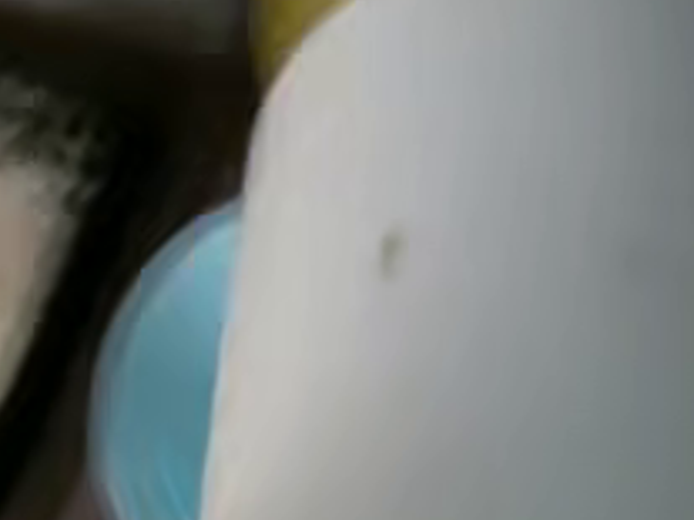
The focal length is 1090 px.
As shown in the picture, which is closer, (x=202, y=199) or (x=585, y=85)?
(x=585, y=85)

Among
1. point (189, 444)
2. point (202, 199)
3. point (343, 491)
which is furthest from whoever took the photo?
point (202, 199)

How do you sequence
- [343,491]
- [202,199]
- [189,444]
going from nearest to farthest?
[343,491]
[189,444]
[202,199]

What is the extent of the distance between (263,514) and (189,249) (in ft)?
0.891

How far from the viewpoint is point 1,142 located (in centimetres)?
48.6

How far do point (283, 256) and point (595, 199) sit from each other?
2.7 centimetres

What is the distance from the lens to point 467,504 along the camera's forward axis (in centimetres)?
6.9

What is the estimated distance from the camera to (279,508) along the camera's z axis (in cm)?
7.8

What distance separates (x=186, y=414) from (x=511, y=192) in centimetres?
29.0

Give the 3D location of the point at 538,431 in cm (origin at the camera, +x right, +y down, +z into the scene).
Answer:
(1.3, 1.1, 7.0)

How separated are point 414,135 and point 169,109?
1.179ft

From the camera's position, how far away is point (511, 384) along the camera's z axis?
0.072 metres

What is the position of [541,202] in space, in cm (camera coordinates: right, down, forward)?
(1.4, -0.4, 7.9)

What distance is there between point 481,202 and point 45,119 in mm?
417

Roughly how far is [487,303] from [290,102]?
1.41 inches

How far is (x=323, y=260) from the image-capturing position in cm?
8.7

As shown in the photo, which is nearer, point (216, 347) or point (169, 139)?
point (216, 347)

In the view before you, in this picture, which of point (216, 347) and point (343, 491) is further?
point (216, 347)

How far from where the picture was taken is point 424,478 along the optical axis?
7.1 centimetres

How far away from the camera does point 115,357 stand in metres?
0.356

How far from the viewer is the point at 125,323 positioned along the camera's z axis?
356 millimetres

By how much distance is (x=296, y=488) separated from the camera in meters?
0.077

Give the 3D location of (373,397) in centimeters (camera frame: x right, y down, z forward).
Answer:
(0.2, 1.0, 7.7)
